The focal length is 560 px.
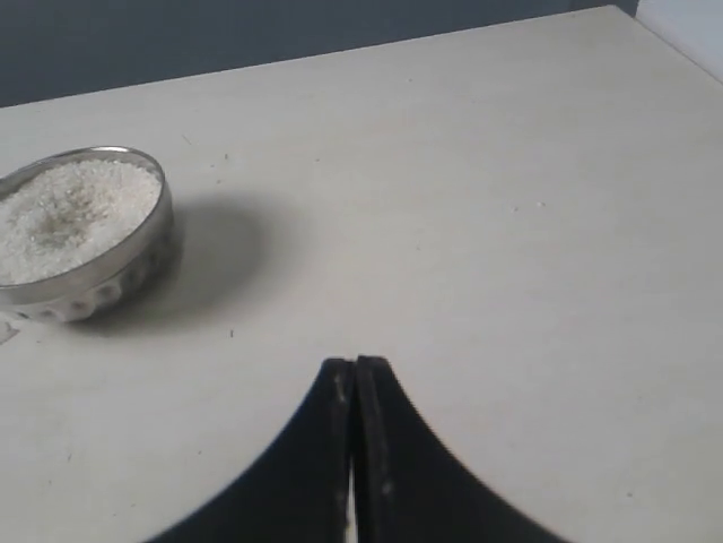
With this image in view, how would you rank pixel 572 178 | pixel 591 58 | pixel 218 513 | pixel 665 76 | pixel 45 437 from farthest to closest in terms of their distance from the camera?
pixel 591 58, pixel 665 76, pixel 572 178, pixel 45 437, pixel 218 513

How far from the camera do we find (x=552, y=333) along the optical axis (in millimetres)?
325

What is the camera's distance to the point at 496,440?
11.10 inches

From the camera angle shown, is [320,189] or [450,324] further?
[320,189]

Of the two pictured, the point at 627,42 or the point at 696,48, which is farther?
the point at 627,42

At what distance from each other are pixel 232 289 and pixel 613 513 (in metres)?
0.255

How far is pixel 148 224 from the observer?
339mm

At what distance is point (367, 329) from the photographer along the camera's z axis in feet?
1.122

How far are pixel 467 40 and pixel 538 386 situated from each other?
0.438 meters

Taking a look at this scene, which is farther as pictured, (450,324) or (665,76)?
(665,76)

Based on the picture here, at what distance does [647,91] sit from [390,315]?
0.336 metres

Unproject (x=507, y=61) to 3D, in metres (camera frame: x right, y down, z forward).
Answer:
(0.151, -0.189, 0.570)

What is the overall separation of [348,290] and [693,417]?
0.663 ft

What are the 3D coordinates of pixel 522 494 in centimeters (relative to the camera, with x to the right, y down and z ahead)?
(7.6, 11.5, 26.2)

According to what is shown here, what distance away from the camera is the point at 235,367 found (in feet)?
1.092

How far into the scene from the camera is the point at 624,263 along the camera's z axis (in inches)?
14.11

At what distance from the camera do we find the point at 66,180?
1.304ft

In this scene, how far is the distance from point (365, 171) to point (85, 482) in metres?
0.290

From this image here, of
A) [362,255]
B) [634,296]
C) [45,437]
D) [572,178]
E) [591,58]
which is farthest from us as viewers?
[591,58]

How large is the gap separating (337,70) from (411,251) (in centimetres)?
29.2

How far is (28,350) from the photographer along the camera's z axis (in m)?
0.361

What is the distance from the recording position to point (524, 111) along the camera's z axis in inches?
19.63

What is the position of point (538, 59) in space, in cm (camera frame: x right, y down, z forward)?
(18.0, -19.0, 56.5)
